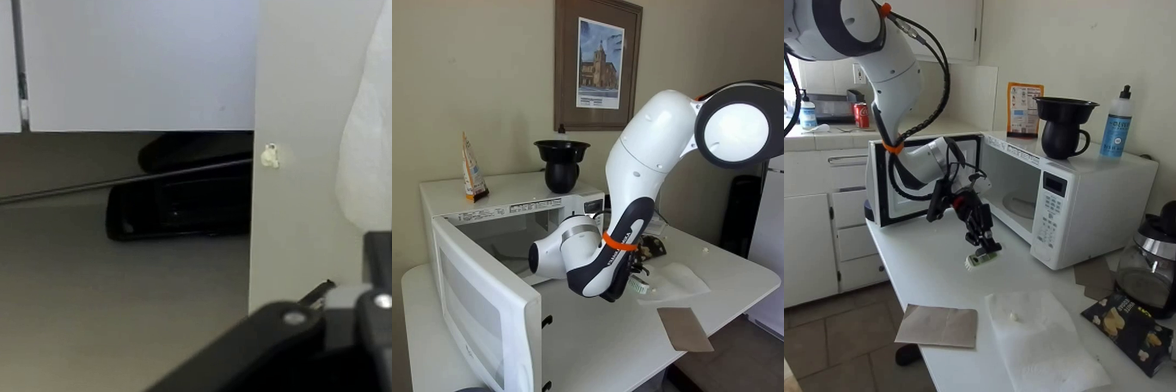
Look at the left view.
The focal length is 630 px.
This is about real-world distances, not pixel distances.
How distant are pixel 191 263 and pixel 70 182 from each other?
2.113 ft

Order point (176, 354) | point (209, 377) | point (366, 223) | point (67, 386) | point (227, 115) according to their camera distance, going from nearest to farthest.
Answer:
point (209, 377)
point (366, 223)
point (67, 386)
point (176, 354)
point (227, 115)

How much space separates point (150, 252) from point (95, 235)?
20.3 cm

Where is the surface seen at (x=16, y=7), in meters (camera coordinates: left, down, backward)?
(0.325, -0.351, -1.254)

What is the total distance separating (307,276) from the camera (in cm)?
61.5

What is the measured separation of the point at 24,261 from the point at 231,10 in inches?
33.27

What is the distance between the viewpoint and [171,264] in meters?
1.682

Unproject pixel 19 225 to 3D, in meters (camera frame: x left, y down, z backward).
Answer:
(0.498, 0.087, -1.941)

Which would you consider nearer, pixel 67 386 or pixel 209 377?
pixel 209 377

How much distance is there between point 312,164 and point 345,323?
0.471 m

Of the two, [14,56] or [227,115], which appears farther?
[227,115]

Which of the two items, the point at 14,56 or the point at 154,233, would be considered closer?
the point at 14,56

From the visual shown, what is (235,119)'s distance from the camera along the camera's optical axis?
4.521 ft

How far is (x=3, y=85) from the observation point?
1.289 m

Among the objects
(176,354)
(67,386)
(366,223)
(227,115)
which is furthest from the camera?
(227,115)

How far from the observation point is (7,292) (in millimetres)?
1542

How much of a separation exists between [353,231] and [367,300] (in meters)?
0.391

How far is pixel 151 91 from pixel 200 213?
0.541 metres

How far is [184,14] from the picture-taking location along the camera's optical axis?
129.5 centimetres

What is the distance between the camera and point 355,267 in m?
0.499

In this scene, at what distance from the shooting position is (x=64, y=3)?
4.139 ft

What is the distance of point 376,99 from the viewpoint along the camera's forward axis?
44.0cm

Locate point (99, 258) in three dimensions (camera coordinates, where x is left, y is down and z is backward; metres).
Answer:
(0.245, 0.164, -1.720)
